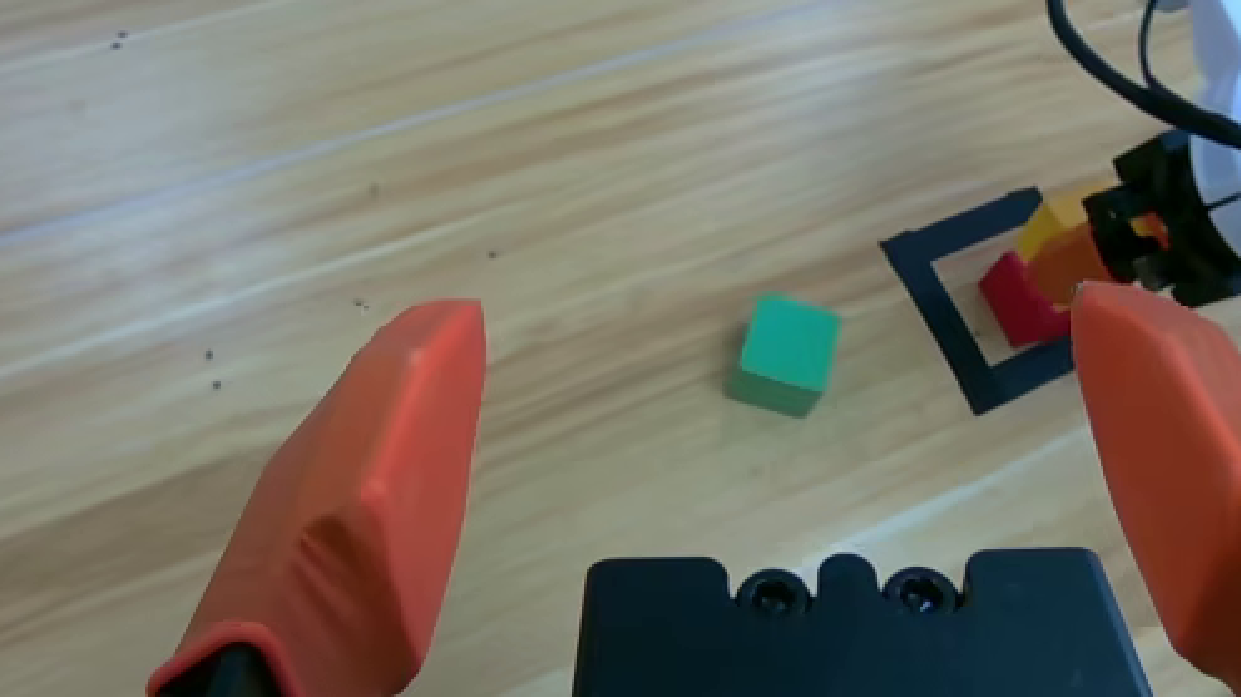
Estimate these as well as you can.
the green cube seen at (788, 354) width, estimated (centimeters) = 4.2
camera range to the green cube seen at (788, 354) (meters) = 0.446
